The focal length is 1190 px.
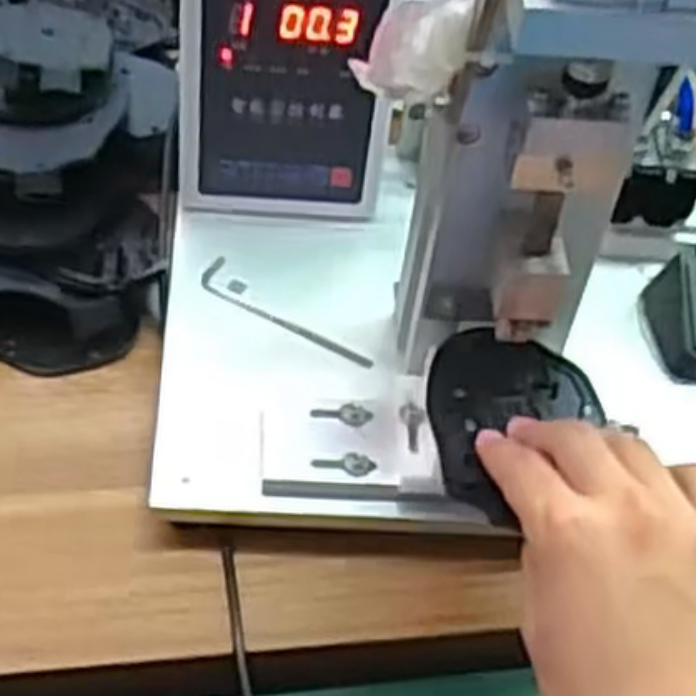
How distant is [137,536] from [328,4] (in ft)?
0.874

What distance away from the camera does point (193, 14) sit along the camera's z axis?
579 mm

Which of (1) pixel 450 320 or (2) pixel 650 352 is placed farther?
(2) pixel 650 352

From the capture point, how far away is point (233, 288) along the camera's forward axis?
0.610 m

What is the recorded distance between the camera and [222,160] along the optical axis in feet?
2.067

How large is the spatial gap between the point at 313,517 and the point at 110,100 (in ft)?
0.978

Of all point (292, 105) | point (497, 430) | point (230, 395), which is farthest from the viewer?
point (292, 105)

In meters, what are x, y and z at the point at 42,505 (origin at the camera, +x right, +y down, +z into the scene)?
(-0.138, 0.071, 0.524)

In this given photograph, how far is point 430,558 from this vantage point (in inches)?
20.13

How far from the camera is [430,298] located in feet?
1.729

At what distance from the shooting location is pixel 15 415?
0.574 m

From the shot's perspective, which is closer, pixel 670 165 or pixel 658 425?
pixel 658 425

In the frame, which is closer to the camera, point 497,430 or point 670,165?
point 497,430

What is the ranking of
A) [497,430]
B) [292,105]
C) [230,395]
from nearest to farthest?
[497,430], [230,395], [292,105]

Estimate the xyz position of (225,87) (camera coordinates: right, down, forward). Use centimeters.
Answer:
(-6.2, -13.0, 60.2)

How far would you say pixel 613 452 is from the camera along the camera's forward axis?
0.435 meters

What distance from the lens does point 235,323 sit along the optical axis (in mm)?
593

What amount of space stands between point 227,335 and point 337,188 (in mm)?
112

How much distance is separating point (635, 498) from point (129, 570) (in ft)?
0.734

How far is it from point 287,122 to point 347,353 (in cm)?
12.6

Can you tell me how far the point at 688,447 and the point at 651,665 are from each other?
0.665ft

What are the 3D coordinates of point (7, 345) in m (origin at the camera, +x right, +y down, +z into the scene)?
(-0.174, -0.001, 0.600)

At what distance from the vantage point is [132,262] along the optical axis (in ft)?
2.062
